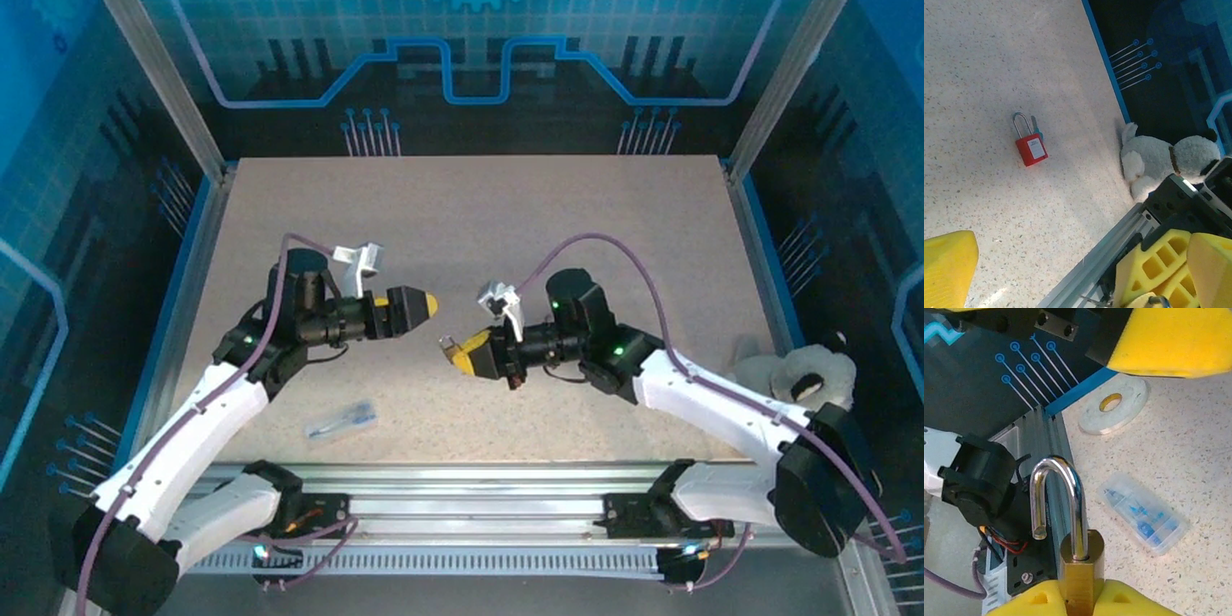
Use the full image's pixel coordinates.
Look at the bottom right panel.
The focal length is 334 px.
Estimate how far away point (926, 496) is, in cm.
74.4
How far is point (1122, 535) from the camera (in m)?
0.38
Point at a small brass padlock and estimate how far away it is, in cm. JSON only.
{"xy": [1081, 564], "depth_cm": 7.7}
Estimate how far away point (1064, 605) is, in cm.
7.7
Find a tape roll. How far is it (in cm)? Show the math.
Position in the image: (1106, 403)
Edge pixels: (1079, 426), (1146, 383)
Apparent size = √((1146 − 1079)² + (426 − 383)²) = 80 px
Real size ≈ 12.6 cm
Depth = focal length × real size / apparent size = 334 × 12.6 / 80 = 52.6 cm
